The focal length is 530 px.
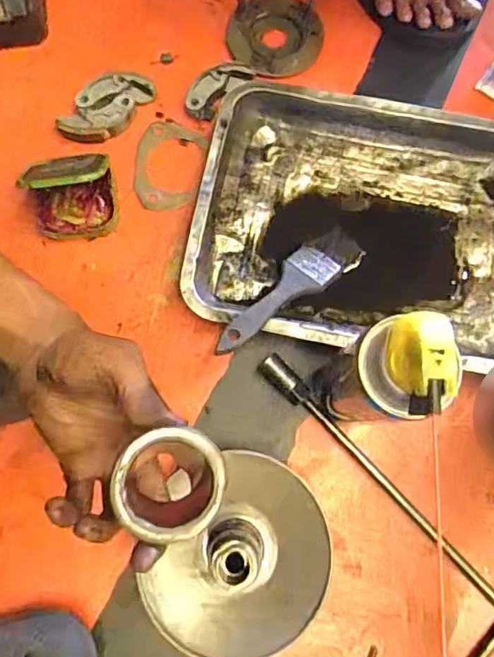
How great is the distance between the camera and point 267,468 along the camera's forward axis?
46.2 cm

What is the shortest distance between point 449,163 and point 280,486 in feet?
1.22

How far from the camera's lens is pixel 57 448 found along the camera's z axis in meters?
0.34

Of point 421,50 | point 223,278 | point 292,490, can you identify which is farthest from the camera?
point 421,50

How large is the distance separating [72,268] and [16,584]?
0.947 feet

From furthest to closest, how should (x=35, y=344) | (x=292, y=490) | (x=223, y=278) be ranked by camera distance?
1. (x=223, y=278)
2. (x=292, y=490)
3. (x=35, y=344)

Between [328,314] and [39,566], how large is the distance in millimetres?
344

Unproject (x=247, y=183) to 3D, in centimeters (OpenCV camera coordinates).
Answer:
(0.0, -15.2, 54.3)

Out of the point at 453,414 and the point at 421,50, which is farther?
the point at 421,50

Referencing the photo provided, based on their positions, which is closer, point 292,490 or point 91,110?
point 292,490

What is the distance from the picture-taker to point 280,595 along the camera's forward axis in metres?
0.44

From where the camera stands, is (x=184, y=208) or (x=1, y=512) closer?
(x=1, y=512)

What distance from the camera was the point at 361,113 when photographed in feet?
1.74

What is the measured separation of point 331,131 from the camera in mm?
549

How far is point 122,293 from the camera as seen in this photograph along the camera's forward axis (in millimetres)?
540

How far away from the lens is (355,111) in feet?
1.74

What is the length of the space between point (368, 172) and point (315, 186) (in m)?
0.06

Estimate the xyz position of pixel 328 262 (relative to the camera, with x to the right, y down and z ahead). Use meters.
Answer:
(0.078, -0.064, 0.505)

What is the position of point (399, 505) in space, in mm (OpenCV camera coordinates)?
(138, 160, 491)

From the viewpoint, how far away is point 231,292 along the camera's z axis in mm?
523

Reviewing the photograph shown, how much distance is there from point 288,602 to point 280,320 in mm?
231

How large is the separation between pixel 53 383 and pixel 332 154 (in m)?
0.38

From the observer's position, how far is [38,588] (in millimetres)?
476
